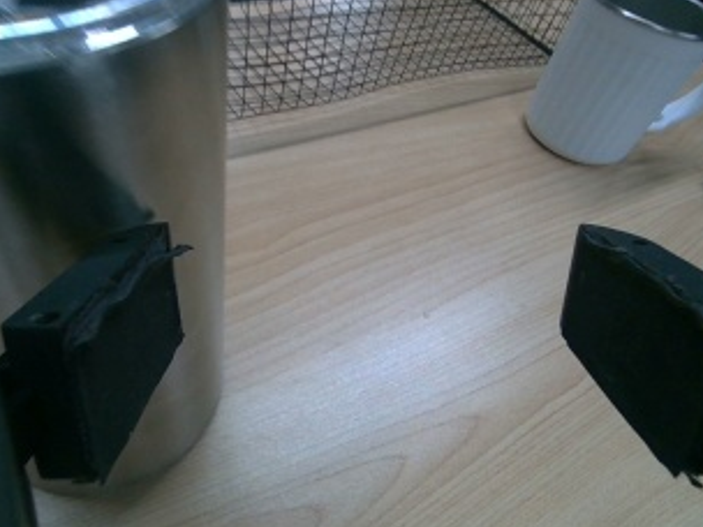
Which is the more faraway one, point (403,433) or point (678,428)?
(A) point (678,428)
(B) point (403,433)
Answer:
(B) point (403,433)
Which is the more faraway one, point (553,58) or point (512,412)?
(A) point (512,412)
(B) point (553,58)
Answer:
(B) point (553,58)
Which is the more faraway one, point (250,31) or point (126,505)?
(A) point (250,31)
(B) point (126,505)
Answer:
(A) point (250,31)
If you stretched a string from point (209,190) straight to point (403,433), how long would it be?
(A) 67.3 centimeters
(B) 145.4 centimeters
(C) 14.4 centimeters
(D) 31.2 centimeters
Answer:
(C) 14.4 centimeters
